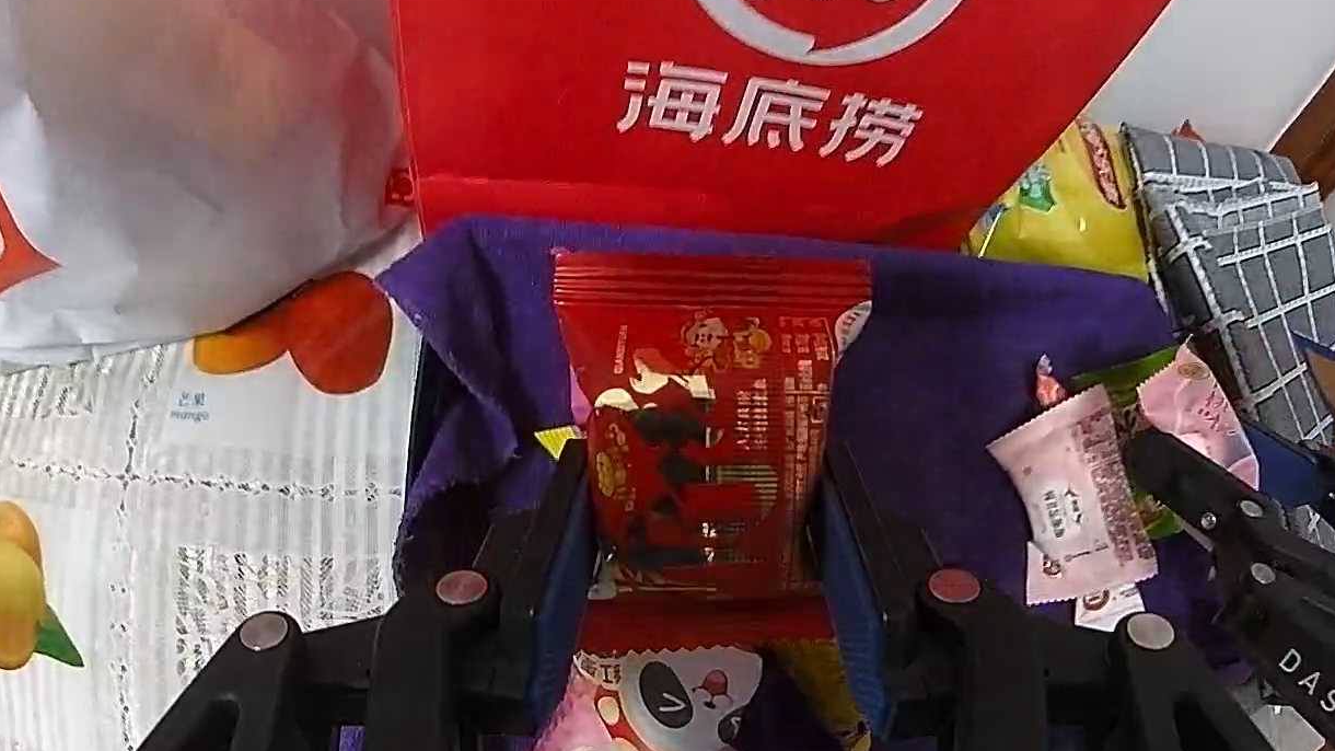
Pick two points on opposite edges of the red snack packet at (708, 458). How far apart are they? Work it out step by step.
Physical span ≈ 5.7 cm
Endpoints: (706, 594), (712, 256)
Apparent span = √((712 − 706)² + (594 − 256)²) = 338 px
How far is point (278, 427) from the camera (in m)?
0.194
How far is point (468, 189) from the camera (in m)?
0.213
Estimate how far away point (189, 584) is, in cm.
15.4
